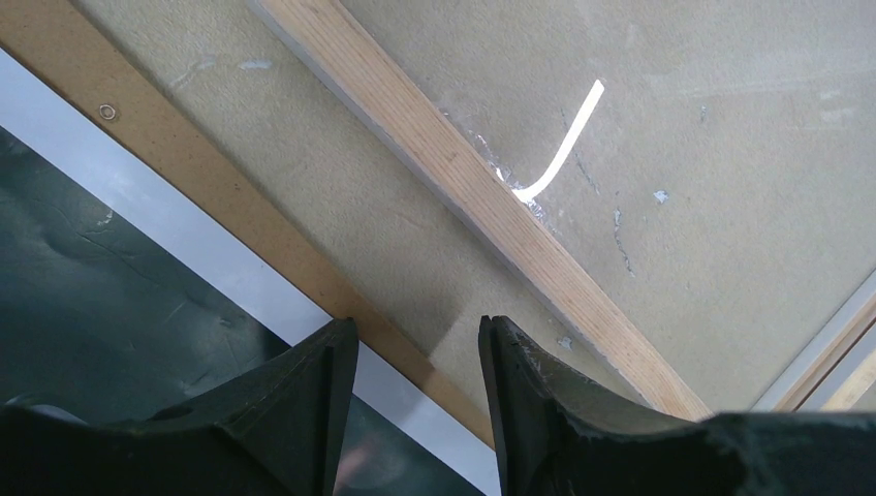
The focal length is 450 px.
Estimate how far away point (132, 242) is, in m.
0.13
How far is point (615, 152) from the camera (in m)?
0.17
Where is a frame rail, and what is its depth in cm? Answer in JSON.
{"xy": [455, 171], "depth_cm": 15.0}
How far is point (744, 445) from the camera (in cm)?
3.2
